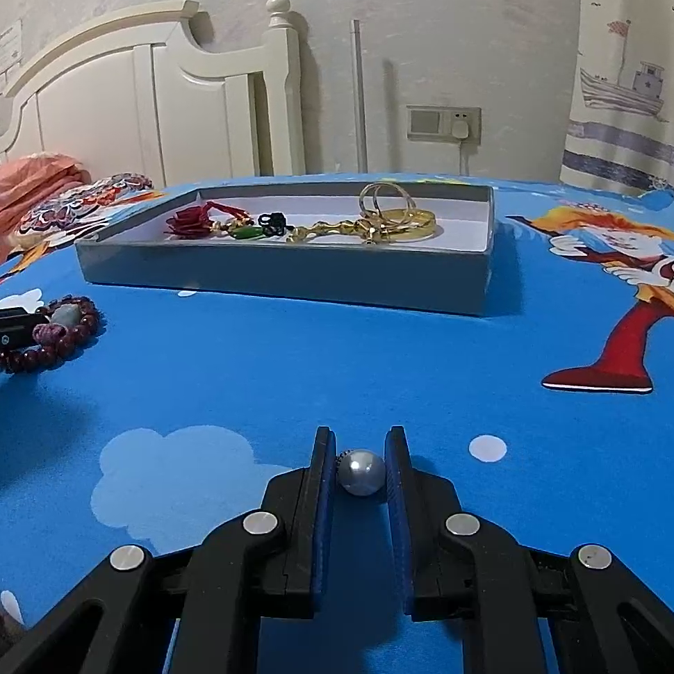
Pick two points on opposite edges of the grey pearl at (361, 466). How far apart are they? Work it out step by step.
Actual size: about 1.4 cm
Edge pixels: (361, 449), (361, 497)
Size in pixels = 497 - 449 = 48 px
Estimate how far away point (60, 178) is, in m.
1.085
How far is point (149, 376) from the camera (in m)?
0.177
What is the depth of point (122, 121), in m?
1.055
